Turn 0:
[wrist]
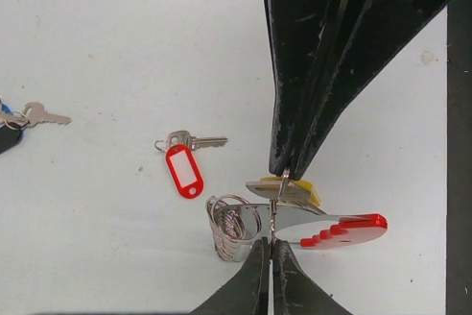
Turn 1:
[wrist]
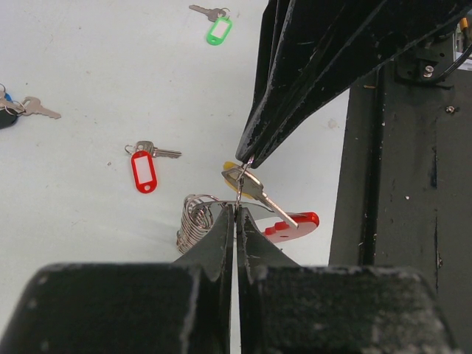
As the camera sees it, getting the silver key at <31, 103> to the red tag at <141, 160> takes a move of 14.1 centimetres to the right, 7.0 centimetres down and 2.8 centimetres back.
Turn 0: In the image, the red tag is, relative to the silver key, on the right.
